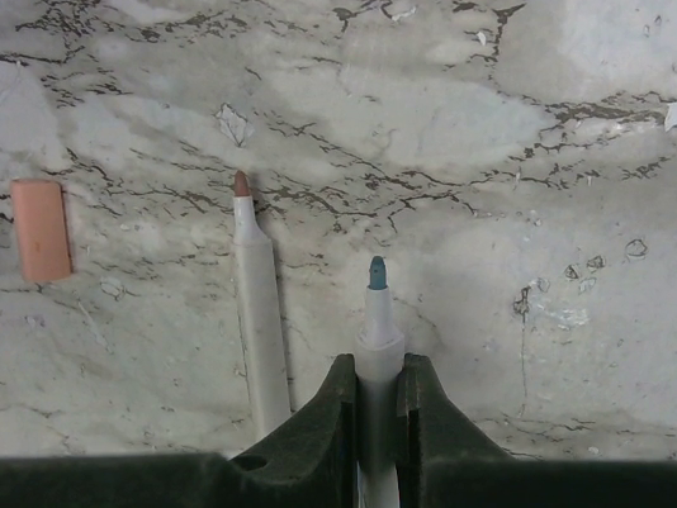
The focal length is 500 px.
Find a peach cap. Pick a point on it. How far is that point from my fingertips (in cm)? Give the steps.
Where the fingertips would meet: pixel (385, 364), depth ~ 14.9 cm
Peach cap: pixel (41, 227), depth ~ 14.9 cm
Ahead = object depth - fingertip depth = 14.9 - 14.9 = 0.0 cm
Right of the fingertips ~ -10.4 cm
Down from the fingertips ~ -4.1 cm
Total distance = sqrt(ahead**2 + right**2 + down**2) = sqrt(0.0**2 + (-10.4)**2 + (-4.1)**2) = 11.2 cm
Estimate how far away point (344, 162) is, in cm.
14.3
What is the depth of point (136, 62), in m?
0.139
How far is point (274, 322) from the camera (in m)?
0.156
